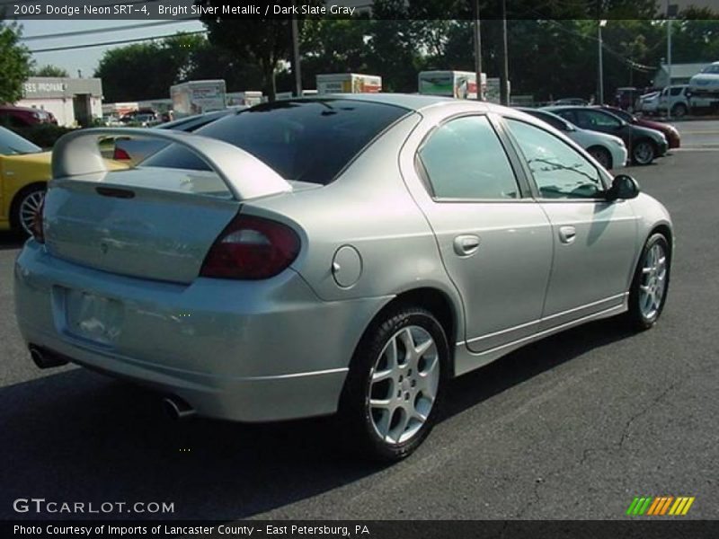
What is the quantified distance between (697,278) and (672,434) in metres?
3.89

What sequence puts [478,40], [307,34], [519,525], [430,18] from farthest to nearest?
[430,18], [478,40], [307,34], [519,525]

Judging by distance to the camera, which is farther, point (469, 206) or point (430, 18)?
point (430, 18)

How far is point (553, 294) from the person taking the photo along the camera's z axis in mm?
4383

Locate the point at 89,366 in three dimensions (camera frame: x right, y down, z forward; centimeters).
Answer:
(-112, 40, 336)

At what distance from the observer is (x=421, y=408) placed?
3646 mm

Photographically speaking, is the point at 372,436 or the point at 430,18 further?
the point at 430,18

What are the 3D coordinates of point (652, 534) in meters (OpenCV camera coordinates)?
(1.08, 0.98, 2.98)

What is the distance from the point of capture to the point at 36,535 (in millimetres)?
2939

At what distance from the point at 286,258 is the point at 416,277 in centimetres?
66

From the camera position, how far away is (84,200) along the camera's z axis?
355 centimetres

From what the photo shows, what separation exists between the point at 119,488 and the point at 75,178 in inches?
56.3

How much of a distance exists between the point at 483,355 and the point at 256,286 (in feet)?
4.77

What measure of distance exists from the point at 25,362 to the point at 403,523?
2974mm

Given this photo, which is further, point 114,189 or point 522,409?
point 522,409

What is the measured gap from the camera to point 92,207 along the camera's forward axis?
3.50 meters

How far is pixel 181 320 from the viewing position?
3.03 metres

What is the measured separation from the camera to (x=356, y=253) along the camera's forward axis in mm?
3217

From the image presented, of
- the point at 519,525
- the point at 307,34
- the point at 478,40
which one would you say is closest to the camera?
the point at 519,525

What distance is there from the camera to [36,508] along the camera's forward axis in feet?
10.3

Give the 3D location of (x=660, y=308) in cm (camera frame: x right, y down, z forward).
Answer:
(212, 28, 573)

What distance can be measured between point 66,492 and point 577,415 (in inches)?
95.4

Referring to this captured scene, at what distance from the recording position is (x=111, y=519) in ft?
9.98
